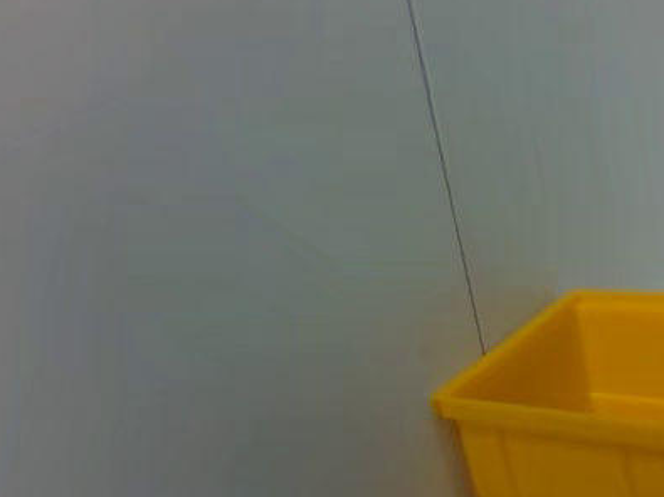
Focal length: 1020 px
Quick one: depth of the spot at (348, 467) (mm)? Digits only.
438
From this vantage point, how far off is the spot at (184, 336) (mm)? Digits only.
369
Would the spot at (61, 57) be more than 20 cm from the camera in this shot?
yes
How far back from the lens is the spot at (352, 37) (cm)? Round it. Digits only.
44
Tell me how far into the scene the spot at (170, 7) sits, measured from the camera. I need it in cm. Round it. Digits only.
36
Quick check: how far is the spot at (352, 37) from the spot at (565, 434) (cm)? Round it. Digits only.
19
